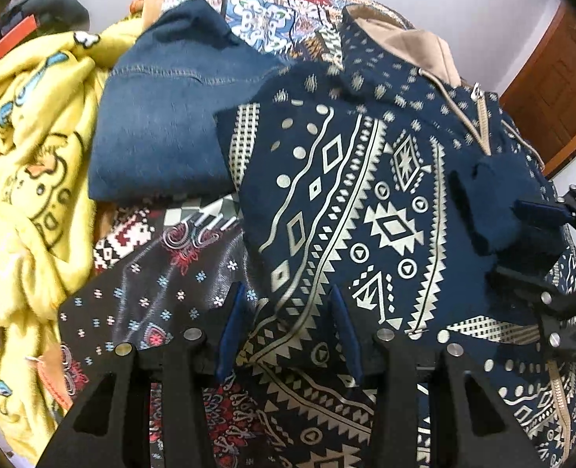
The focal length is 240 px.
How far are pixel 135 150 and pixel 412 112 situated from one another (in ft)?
0.735

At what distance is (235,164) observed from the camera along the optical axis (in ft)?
0.467

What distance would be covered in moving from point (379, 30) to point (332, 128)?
285mm

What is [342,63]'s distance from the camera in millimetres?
228

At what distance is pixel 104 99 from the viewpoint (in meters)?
0.147

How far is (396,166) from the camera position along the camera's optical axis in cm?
15.1

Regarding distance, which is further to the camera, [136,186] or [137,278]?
[136,186]

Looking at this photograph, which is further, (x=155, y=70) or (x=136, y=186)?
(x=155, y=70)

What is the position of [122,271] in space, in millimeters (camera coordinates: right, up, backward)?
(-106, -25, -127)

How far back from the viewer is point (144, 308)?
0.122 metres

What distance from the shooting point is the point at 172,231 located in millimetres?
148

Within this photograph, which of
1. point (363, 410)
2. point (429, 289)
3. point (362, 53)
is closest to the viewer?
point (363, 410)

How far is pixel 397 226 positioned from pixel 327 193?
5.0cm

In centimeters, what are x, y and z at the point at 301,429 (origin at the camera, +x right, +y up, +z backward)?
(0.7, -10.3, -9.6)

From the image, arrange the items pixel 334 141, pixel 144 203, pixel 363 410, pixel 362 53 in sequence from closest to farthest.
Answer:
pixel 363 410
pixel 334 141
pixel 144 203
pixel 362 53

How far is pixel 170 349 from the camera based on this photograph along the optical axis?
0.066 metres

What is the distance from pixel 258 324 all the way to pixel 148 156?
13.7cm

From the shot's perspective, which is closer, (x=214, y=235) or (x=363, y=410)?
(x=363, y=410)

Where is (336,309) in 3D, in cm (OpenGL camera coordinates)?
(2.1, -3.3, -10.0)

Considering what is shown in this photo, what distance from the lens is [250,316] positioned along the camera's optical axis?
11.7 centimetres

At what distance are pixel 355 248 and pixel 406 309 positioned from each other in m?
0.047

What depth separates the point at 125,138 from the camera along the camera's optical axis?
144 millimetres

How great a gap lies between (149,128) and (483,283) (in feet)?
0.866
